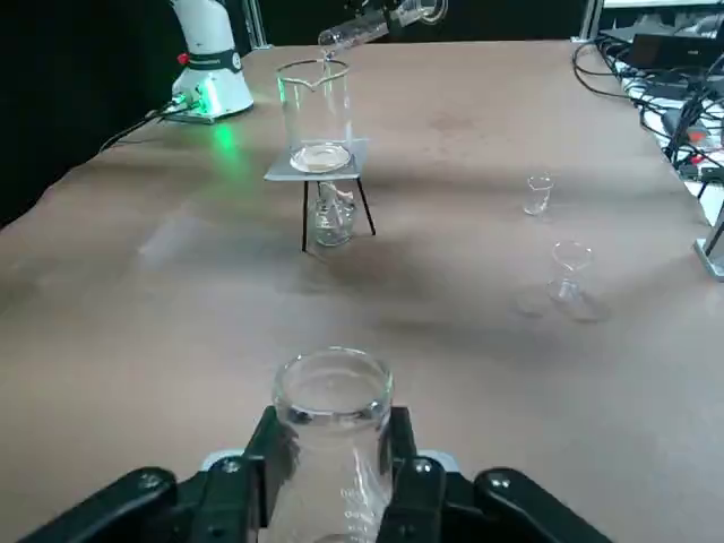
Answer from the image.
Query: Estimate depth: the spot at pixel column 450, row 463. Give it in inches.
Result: Approx. 7 in
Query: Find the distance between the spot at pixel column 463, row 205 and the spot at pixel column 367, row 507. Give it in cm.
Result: Approx. 64 cm
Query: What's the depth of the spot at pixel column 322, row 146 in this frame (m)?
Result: Approx. 0.59 m
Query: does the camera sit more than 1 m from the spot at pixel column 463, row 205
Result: No
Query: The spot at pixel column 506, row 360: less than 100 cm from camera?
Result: Yes
